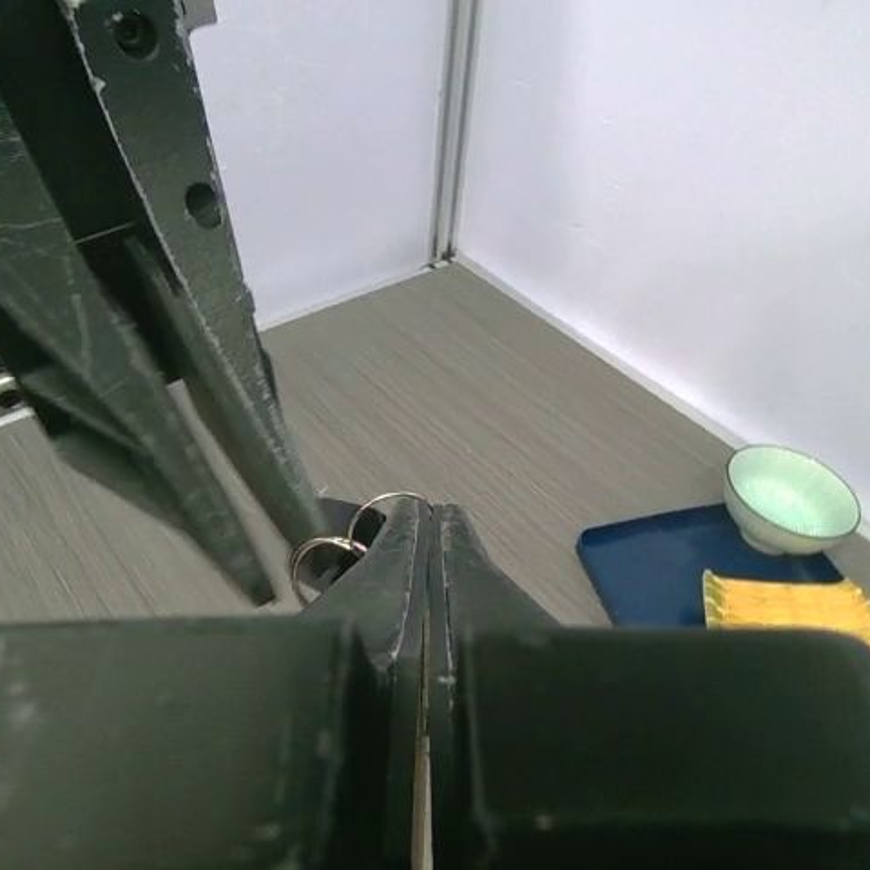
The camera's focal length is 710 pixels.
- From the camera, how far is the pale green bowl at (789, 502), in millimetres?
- 630 mm
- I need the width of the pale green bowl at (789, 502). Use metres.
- 0.115 m
